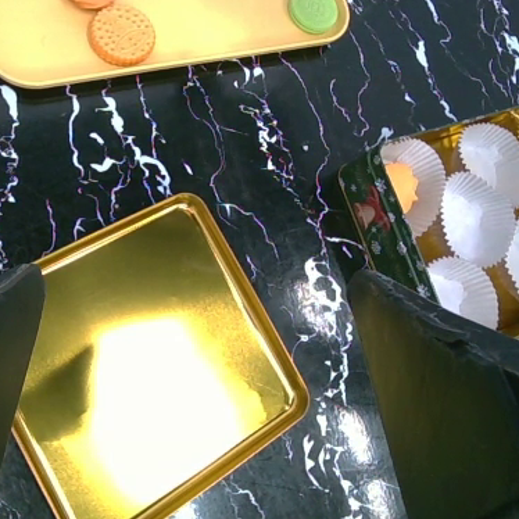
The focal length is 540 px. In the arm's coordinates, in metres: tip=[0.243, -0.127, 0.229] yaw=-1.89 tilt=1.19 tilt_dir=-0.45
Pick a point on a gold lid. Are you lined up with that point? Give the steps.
Gold lid: pixel (163, 376)
Spot straight below the gripper: (97, 339)
Offset right in the image ~ 0.044 m
Offset up in the image ~ -0.022 m
Image right, in the arm's axes = (cos(yaw), sin(yaw)) = (cos(-1.89), sin(-1.89)) = (-0.314, -0.949)
Image up, in the arm's axes = (-sin(yaw), cos(yaw)) = (0.949, -0.314)
Move = offset right * image right + offset up * image up = 0.044 * (-0.314, -0.949) + (-0.022) * (0.949, -0.314) = (-0.035, -0.035) m
Target = tip + move = (0.243, -0.127) + (-0.035, -0.035) = (0.208, -0.162) m
Distance to move = sqrt((-0.035)**2 + (-0.035)**2) = 0.049 m
Lined up (within 0.02 m)? 0.049 >= 0.02, so no
